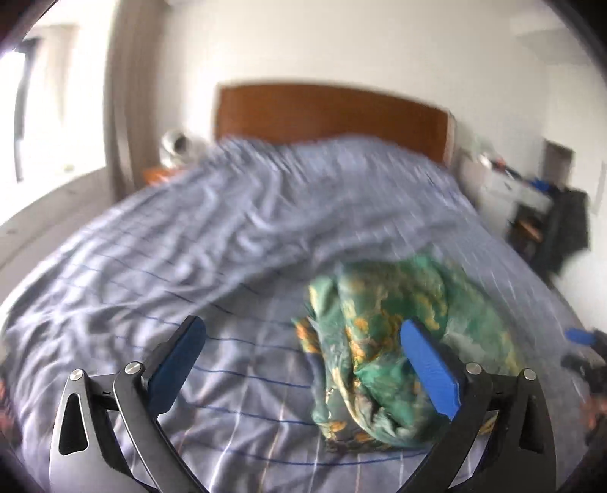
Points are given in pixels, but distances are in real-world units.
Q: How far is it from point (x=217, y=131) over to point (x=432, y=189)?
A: Approx. 61.5 inches
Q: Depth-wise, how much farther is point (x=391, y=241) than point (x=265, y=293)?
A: Approx. 8.4 inches
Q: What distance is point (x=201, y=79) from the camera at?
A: Approx. 57.5 inches
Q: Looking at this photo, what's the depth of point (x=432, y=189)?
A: Approx. 44.6 inches
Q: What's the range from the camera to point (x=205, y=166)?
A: Approx. 43.2 inches
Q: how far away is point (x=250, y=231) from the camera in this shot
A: Approx. 22.6 inches
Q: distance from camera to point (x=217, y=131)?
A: Approx. 61.7 inches
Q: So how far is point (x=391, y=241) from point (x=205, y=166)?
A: Approx. 38.9 inches
